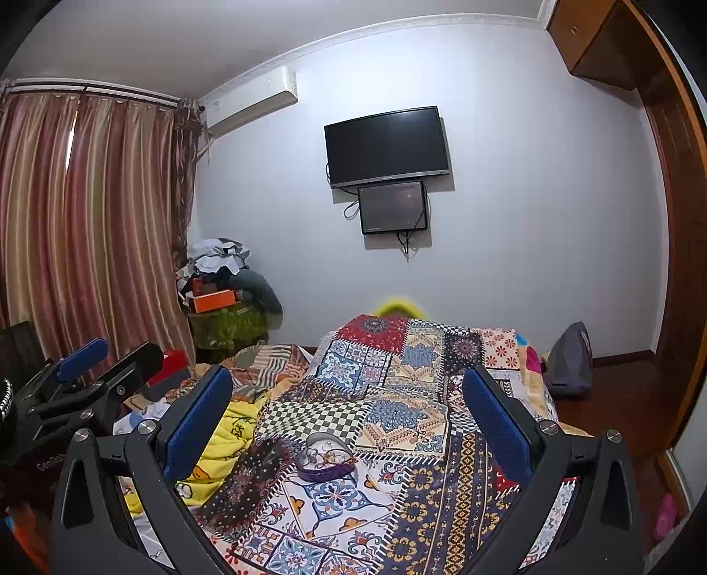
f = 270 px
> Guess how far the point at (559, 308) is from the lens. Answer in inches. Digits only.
51.0
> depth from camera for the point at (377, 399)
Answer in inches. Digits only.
22.9
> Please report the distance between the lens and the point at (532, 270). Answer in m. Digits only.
1.322
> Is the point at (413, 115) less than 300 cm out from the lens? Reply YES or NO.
YES
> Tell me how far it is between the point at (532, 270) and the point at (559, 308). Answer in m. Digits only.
0.317
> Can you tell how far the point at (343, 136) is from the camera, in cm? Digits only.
148.4
